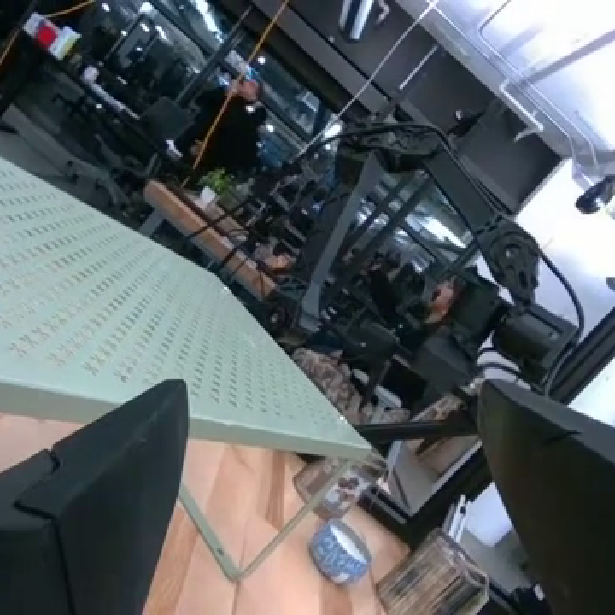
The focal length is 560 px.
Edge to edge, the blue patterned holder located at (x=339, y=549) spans 6.7 cm.
